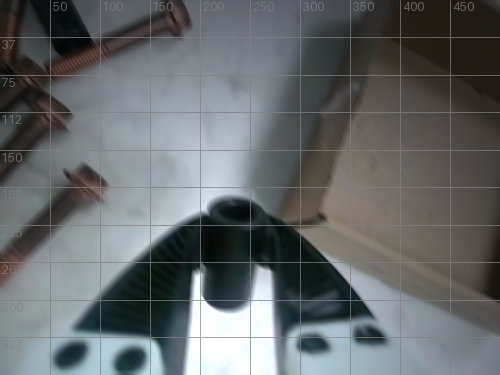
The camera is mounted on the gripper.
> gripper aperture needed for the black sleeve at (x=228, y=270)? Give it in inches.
Approximately 0.8 inches
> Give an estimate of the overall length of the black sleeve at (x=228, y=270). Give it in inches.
Approximately 1.6 inches
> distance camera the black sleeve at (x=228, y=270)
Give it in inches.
Approximately 4.8 inches
